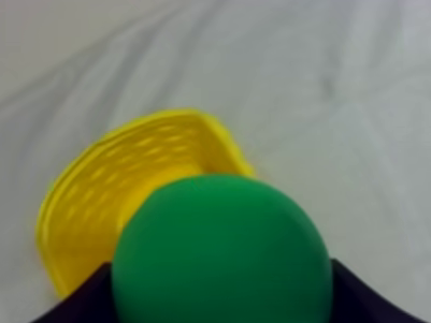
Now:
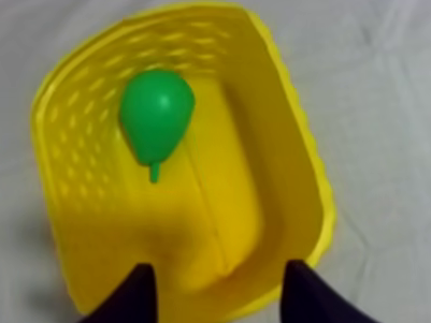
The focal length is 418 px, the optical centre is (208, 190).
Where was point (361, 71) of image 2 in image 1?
[329, 125]
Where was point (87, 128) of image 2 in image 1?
[90, 230]
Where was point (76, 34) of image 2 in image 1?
[62, 136]
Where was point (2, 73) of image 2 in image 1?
[3, 182]
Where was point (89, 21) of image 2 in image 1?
[70, 122]
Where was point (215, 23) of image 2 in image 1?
[178, 125]
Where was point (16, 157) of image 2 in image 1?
[33, 259]
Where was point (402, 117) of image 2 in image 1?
[375, 162]
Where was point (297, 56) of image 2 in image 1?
[266, 123]
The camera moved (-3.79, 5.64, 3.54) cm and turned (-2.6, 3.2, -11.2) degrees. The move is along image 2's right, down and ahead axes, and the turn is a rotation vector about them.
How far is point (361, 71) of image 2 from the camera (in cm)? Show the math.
Match in image 1: (329, 125)
Lens distortion: too large to triangulate
Estimated depth: about 38.0 cm
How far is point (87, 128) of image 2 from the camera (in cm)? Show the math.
Match in image 1: (90, 230)
Lens distortion: too large to triangulate
Estimated depth: about 37.0 cm
